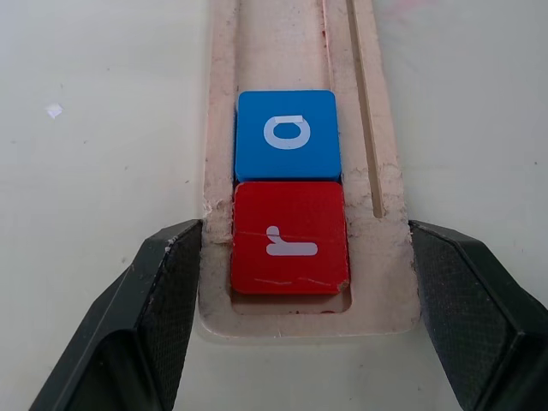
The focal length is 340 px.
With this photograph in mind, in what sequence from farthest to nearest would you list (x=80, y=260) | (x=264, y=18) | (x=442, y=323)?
1. (x=264, y=18)
2. (x=80, y=260)
3. (x=442, y=323)

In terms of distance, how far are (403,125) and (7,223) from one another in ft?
0.451

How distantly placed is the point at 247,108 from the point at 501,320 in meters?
0.085

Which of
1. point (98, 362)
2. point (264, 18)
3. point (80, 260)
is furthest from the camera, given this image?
point (264, 18)

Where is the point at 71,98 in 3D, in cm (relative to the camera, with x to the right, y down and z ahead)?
(-7.6, -4.1, 12.5)

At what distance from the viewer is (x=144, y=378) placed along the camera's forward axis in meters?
0.064

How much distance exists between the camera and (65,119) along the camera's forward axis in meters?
0.121

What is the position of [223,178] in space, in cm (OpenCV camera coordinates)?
(-1.6, -0.9, 10.4)

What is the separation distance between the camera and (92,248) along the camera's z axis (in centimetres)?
10.6

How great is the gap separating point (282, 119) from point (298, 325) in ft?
0.201

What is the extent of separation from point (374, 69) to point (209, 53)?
65 millimetres

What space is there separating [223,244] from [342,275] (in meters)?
0.034

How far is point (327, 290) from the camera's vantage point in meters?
0.088

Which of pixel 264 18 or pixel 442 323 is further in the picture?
pixel 264 18

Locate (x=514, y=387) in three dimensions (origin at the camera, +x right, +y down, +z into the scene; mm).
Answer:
(44, 33, 61)

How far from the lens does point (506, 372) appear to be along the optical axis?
6.1 centimetres

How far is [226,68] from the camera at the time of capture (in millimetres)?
119

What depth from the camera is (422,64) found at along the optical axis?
0.422 feet

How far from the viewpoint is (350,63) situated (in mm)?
120

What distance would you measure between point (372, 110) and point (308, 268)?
59mm

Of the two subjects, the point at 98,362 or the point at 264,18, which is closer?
the point at 98,362

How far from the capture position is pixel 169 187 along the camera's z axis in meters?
0.115

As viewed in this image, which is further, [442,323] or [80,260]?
[80,260]
